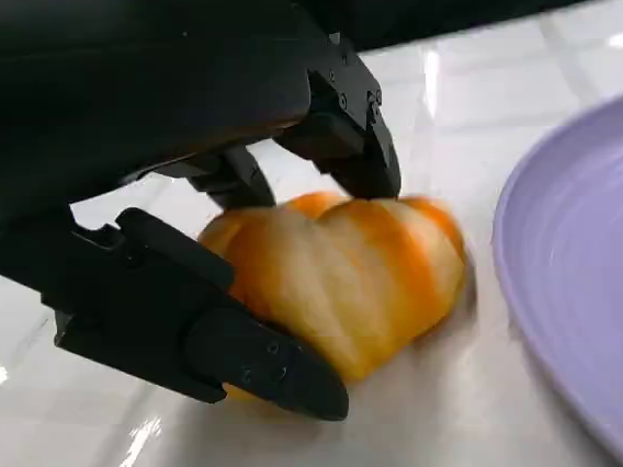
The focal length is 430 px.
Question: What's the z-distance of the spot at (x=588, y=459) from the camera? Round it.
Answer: 11 centimetres

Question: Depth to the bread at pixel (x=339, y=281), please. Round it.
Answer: 13 centimetres

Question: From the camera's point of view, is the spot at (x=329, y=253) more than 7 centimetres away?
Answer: yep

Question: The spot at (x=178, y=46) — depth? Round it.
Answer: 7 centimetres

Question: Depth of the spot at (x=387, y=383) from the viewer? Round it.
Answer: 14 centimetres

